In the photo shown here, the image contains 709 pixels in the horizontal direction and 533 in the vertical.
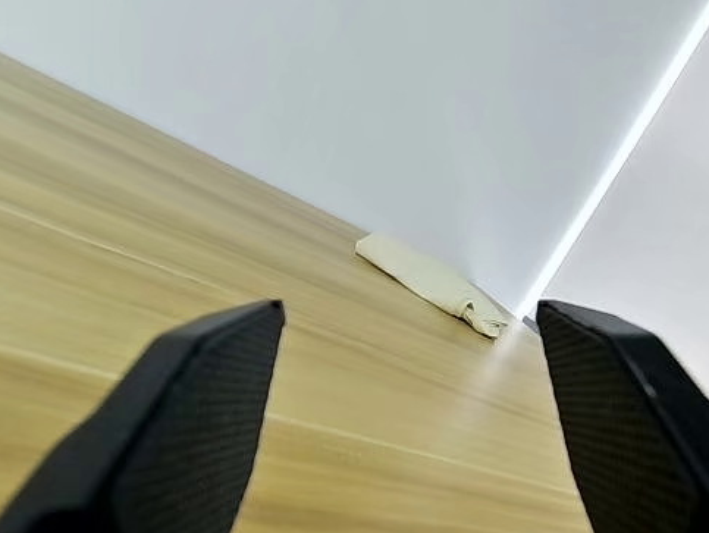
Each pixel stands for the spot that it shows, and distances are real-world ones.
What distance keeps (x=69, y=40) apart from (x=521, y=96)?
0.609m

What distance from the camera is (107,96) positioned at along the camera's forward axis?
1.804 ft

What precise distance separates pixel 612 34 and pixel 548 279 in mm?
413

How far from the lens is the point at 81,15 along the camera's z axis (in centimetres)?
51.1

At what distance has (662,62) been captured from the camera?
74.3 cm

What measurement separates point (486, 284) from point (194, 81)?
56.4 cm

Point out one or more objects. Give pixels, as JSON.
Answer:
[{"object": "folded cream cloth", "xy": [430, 284]}]

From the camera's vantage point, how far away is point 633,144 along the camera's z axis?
775 mm

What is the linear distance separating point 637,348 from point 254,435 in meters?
0.070

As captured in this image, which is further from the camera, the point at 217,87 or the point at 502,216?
the point at 502,216

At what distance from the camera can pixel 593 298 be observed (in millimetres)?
748

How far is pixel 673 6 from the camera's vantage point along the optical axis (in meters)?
0.710

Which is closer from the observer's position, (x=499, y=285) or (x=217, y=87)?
(x=217, y=87)

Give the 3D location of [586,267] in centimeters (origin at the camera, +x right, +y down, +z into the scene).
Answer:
(40.9, 0.3, 77.6)

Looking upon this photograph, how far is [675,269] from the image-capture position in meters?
0.655

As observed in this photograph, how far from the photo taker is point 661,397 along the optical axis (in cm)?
6.0

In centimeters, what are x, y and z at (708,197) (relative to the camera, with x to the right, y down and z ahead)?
(52.3, -10.2, 64.9)

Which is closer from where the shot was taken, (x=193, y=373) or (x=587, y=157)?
(x=193, y=373)
